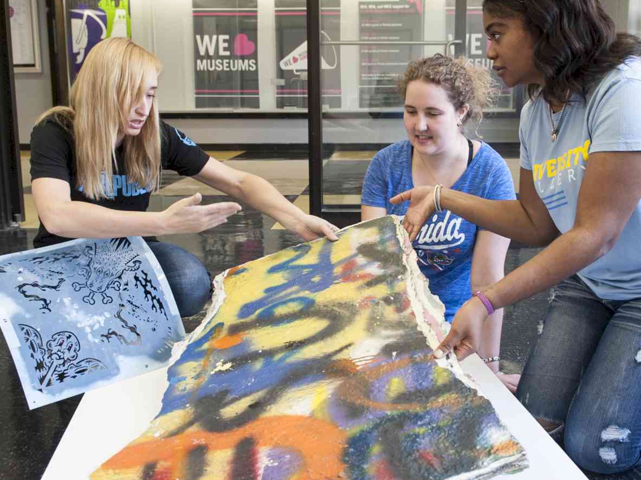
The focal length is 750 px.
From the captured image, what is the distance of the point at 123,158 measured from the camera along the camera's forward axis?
2.10 m

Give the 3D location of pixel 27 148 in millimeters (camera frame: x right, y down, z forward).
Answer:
(-3613, -1131, 9381)

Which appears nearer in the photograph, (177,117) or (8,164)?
(8,164)

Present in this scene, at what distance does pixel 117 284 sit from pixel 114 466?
722mm

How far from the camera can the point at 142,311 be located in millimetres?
1709

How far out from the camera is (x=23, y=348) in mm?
1561

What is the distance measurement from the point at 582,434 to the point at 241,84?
7.91 m

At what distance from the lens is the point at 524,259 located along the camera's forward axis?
3.94 m

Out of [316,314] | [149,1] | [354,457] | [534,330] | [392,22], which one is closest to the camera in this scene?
[354,457]

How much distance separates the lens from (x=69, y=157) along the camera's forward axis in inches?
79.2

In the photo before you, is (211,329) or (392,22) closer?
(211,329)

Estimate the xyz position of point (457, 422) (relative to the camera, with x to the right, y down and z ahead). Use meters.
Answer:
(0.18, 0.24, 0.99)

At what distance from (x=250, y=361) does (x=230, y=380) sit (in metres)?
0.06

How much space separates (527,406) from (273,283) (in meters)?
0.75

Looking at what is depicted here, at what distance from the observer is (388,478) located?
93cm

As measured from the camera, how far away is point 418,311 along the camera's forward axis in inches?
51.8

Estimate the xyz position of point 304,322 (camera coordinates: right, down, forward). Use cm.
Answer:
(-3, 15, 137)

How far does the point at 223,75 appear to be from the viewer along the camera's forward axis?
9091 millimetres

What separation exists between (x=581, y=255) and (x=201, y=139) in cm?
829

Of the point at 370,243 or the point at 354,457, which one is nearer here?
the point at 354,457

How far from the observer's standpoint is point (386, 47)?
443cm

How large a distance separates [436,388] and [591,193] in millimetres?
539

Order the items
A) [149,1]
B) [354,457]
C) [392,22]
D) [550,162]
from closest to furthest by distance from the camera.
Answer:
[354,457]
[550,162]
[392,22]
[149,1]
